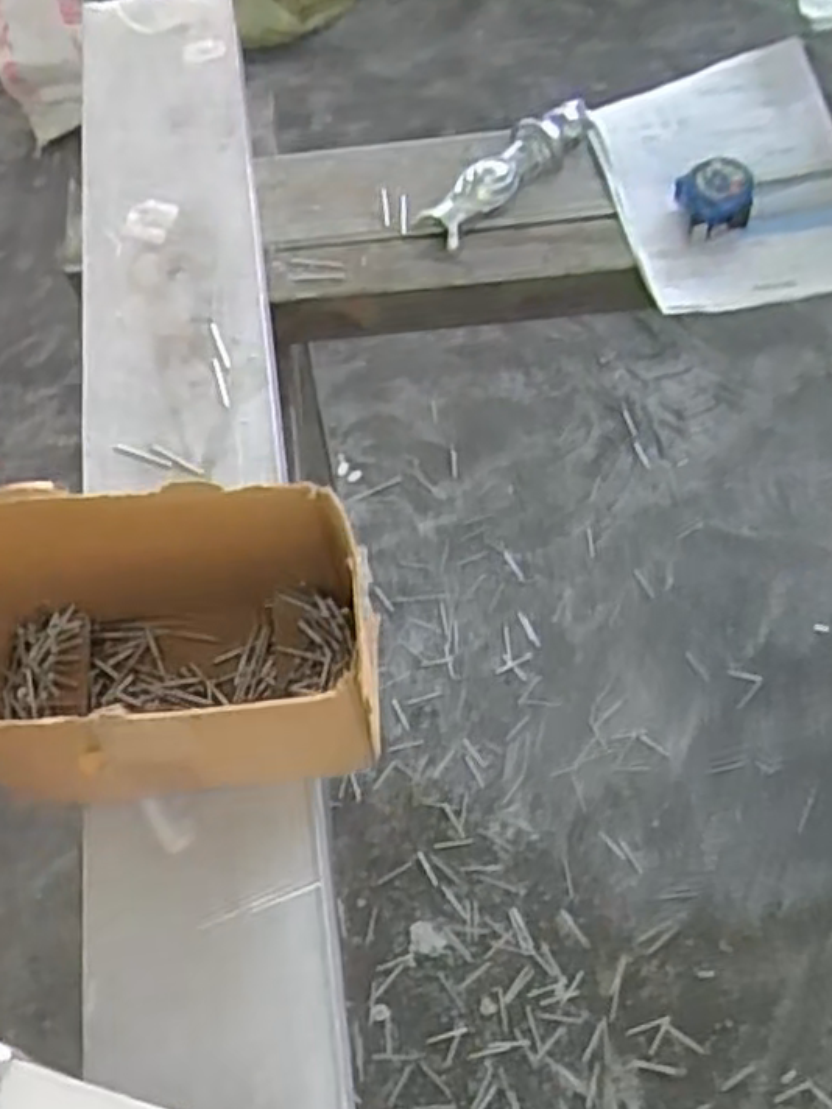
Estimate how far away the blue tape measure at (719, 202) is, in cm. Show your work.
Edge pixels: (673, 196), (754, 196)
Real span: about 7.1 cm
Span in pixels = 754 - 673 = 81 px
Focal length: about 1020 px
Depth = focal length * real span / span in pixels = 1020 * 7.1 / 81 = 89.4 cm
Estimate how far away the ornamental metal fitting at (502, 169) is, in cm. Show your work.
Edge pixels: (420, 232), (576, 100)
Real span: about 18.9 cm
Span in pixels = sqrt((576 - 420)^2 + (232 - 100)^2) = 204 px
Depth = focal length * real span / span in pixels = 1020 * 18.9 / 204 = 94.5 cm
